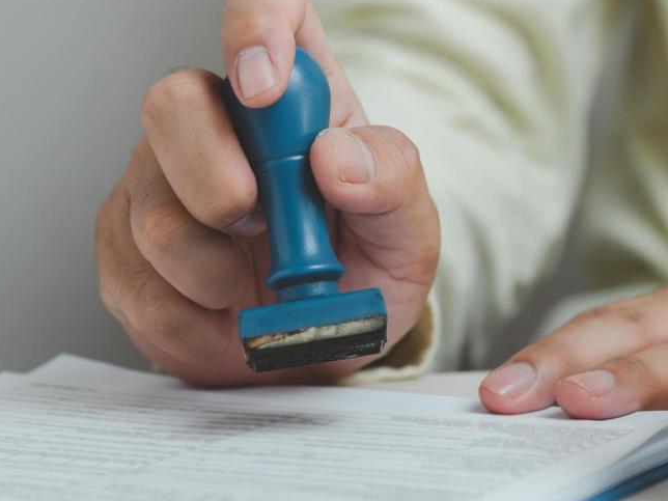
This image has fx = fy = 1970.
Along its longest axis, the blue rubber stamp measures 89 millimeters.
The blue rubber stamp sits 570 millimeters from the camera.
